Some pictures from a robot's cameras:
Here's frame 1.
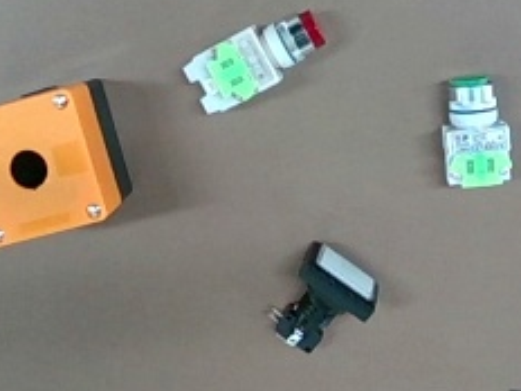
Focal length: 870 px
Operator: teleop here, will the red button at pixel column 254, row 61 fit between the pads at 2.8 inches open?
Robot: Yep
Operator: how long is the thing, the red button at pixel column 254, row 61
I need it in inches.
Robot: 3.1 inches
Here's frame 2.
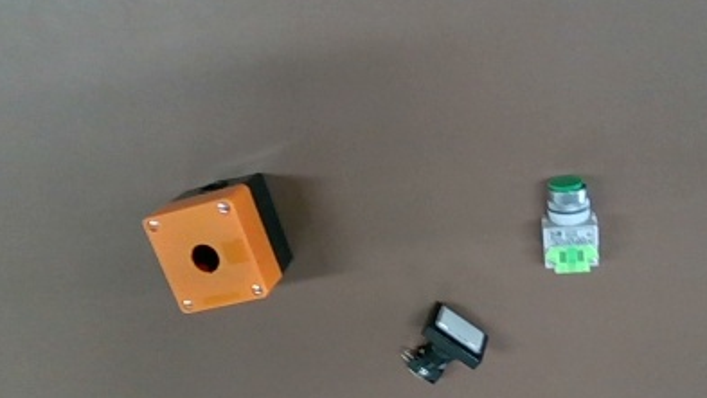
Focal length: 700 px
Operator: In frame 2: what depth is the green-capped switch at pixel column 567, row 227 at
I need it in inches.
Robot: 18.9 inches
